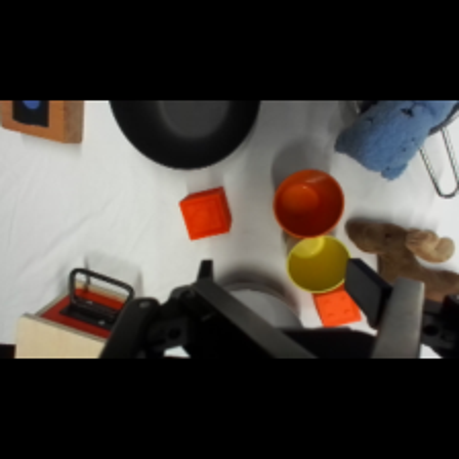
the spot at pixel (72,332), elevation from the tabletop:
11.2 cm
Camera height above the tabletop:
37.3 cm
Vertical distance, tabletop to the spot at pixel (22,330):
11.2 cm
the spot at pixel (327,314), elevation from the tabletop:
4.0 cm
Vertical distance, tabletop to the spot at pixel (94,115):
0.0 cm
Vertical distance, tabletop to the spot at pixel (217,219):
4.9 cm
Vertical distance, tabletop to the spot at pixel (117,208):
0.0 cm
